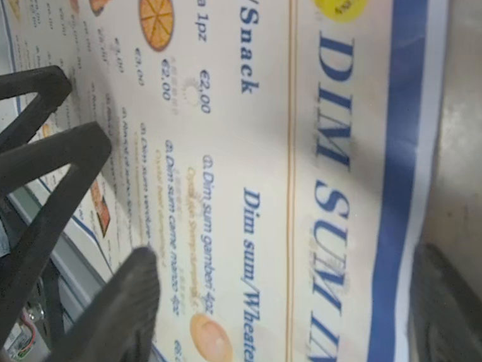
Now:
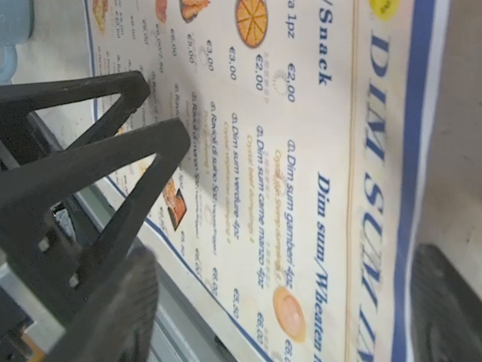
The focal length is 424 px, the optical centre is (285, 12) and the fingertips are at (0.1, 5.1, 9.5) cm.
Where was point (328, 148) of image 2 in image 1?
[257, 161]
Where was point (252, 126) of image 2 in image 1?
[160, 139]
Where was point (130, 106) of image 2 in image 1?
[49, 105]
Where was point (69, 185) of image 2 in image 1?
out of view
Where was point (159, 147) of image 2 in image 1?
[72, 157]
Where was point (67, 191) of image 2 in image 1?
out of view
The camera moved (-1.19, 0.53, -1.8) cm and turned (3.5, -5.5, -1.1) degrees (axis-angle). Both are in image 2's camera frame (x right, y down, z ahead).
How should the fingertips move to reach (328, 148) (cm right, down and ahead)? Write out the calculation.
Match in image 1: (257, 161)
Lens distortion: small
Without the rotation = (257, 161) rotated by (-3.5, 5.5, 1.1) degrees = (294, 190)
Shift in y = 190 - 148 = 42 px
Pixels from centre = 190 - 12 = 178 px
Depth = (focal length * move down - pixels from centre * move ahead) / shift = (424 * 0.53 - 178 * (-1.8)) / 42 = (224.72 - (-320.4)) / 42 = 545.12 / 42 = 13.0 cm
Right of the camera ~ 1.3 cm
Down from the camera ~ 3.9 cm
From the fingertips = (right, down, depth) - fingertips = (1.3, 3.9, 13.0) - (0.1, 5.1, 9.5) = (1.2, -1.2, 3.5) cm
If I closed now, would that point be between the fingertips? no
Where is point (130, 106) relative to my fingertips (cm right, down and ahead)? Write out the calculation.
Match in image 1: (49, 105)
Lens distortion: small
Without the rotation = (49, 105) rotated by (-3.5, 5.5, 1.1) degrees = (95, 123)
Shift in x = 95 - 130 = -35 px
Pixels from centre = 95 - 285 = -190 px
Depth = (focal length * move right - pixels from centre * move ahead) / shift = (424 * (-1.19) - (-190) * (-1.8)) / (-35) = (-504.56 - 342) / (-35) = -846.56 / (-35) = 24.2 cm
Right of the camera ~ -8.8 cm
Down from the camera ~ 5.0 cm
From the fingertips = (right, down, depth) - fingertips = (-8.8, 5.0, 24.2) - (0.1, 5.1, 9.5) = (-8.9, -0.1, 14.7) cm
If I closed now, would that point be between the fingertips? no
